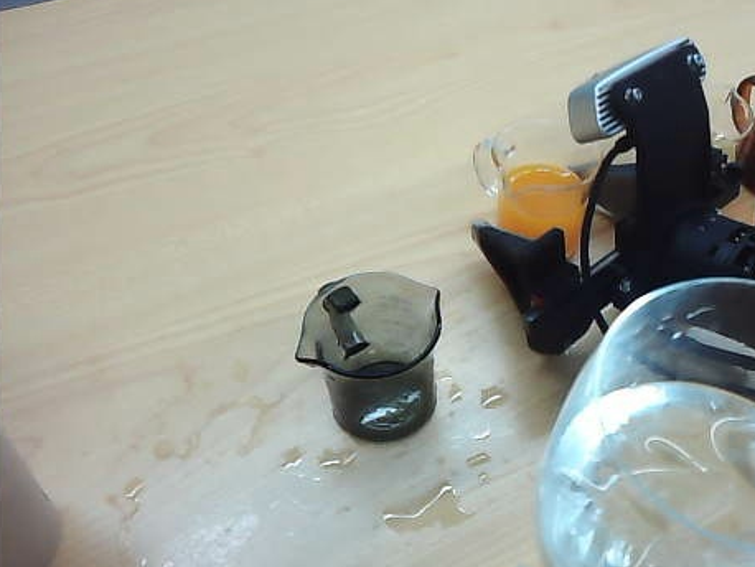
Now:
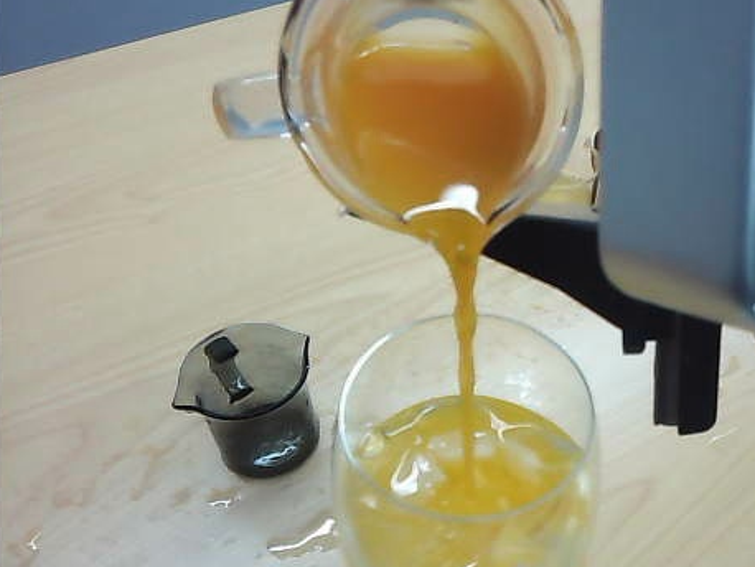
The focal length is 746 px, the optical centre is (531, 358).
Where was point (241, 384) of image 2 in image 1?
[357, 338]
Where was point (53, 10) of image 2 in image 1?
out of view
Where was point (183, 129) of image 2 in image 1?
[288, 57]
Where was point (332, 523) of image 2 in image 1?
[452, 496]
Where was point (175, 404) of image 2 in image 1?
[298, 356]
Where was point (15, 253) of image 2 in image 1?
[114, 179]
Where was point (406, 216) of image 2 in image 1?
moved
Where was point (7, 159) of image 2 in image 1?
[104, 78]
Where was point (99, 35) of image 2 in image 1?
out of view
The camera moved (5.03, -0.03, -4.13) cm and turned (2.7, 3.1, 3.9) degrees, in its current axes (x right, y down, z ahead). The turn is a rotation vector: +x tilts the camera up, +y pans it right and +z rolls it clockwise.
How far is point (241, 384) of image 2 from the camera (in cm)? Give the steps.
Match in image 1: (357, 338)
Lens distortion: small
With the camera's turn undone = (357, 338) rotated by (-2.7, -3.1, -3.9) degrees = (314, 387)
Disparity in x = 314 - 241 = 73 px
Pixels from centre = 314 - 531 = -217 px
Depth = (focal length * move right - pixels from centre * move ahead) / disparity = (746 * 5.03 - (-217) * (-4.13)) / 73 = (3752.38 - 896.21) / 73 = 2856.17 / 73 = 39.1 cm
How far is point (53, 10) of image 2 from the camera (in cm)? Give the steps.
Match in image 1: out of view, so can't triangulate
Depth by eye ~ 59.2 cm
